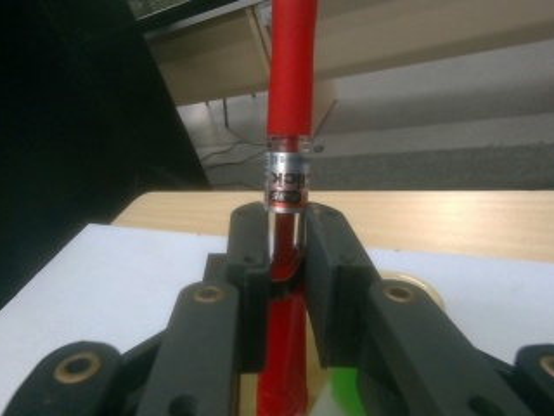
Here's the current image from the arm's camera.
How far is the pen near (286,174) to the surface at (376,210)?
0.29 m or so.
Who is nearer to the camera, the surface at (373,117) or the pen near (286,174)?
The pen near (286,174), I think.
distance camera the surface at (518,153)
Maybe 1.37 m.
